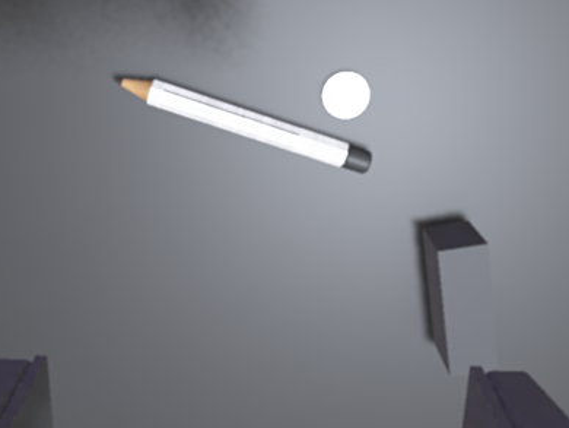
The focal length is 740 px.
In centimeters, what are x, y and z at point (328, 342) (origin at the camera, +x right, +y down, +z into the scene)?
(2.1, 6.2, 35.9)

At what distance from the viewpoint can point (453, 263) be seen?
31.7 cm

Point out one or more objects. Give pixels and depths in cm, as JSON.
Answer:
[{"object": "block", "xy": [461, 297], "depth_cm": 32.2}, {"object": "coin", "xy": [345, 94], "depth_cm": 31.7}, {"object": "pencil", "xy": [250, 124], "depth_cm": 31.2}]

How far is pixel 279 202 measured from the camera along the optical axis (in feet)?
1.097

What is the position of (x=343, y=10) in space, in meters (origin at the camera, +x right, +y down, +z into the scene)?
(0.025, -0.085, 0.308)

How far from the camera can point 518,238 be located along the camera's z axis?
1.135ft

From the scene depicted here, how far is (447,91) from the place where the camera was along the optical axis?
0.321m

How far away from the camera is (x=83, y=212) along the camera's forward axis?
331 millimetres

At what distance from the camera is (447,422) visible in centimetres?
37.7

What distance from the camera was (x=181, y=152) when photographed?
1.064 feet

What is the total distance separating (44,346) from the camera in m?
0.353
